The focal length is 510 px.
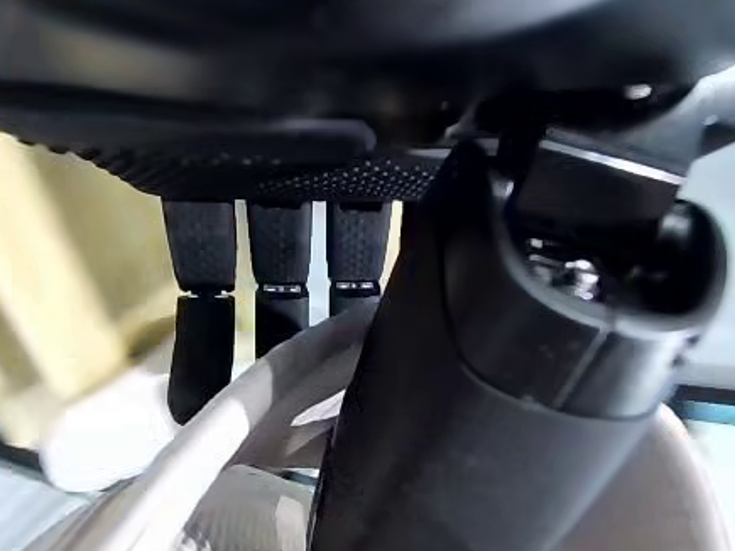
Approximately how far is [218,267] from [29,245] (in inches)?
13.07

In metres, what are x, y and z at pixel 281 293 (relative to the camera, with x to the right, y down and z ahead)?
(-0.026, 0.006, 0.153)

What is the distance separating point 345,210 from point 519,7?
94mm

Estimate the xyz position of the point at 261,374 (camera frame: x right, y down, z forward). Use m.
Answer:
(-0.017, 0.016, 0.079)

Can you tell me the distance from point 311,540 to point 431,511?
2.8 centimetres

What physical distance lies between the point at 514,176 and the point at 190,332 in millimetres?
110

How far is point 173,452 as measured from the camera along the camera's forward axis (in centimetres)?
6.7

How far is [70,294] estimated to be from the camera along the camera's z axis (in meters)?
0.42

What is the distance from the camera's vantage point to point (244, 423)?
0.07m

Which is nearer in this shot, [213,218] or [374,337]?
[374,337]

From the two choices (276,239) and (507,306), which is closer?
(507,306)

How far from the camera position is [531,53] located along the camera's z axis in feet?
0.16

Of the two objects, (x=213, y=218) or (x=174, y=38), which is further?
(x=213, y=218)

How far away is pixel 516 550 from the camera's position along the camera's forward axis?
0.07m

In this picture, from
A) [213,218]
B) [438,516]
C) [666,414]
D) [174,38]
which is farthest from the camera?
[213,218]

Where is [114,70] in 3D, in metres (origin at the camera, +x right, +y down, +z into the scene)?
(-0.024, -0.020, 0.048)

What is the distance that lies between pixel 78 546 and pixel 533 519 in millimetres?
55

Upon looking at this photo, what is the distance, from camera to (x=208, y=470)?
0.221 feet

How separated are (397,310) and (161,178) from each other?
0.06m

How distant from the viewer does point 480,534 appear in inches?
2.63

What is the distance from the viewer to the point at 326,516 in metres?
0.08

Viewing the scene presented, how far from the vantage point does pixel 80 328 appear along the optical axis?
42.8 centimetres

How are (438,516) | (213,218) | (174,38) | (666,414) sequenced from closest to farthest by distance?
(174,38)
(438,516)
(666,414)
(213,218)
